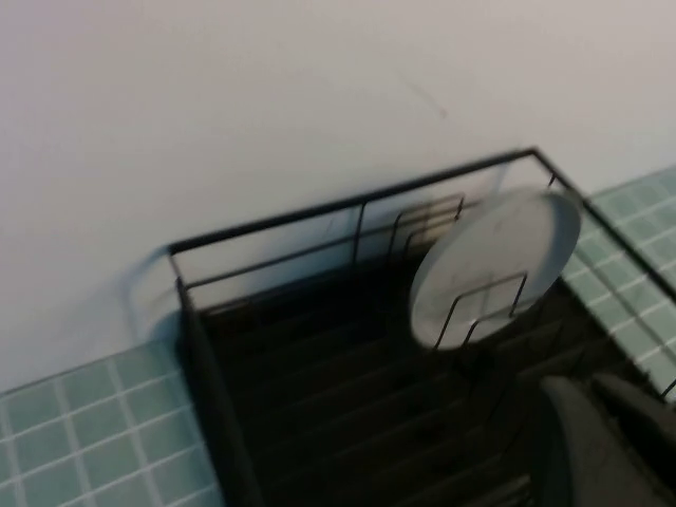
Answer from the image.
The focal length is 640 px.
[request] Depth reading at the plate, in m?
[reply] 0.598
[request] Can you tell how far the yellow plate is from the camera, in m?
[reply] not in the image
[request] What's the range from the camera to point [299, 283], in m?
[reply] 0.707
[request] Find a rack. Give the pixel, then the depth in m.
[reply] [318, 390], 0.617 m
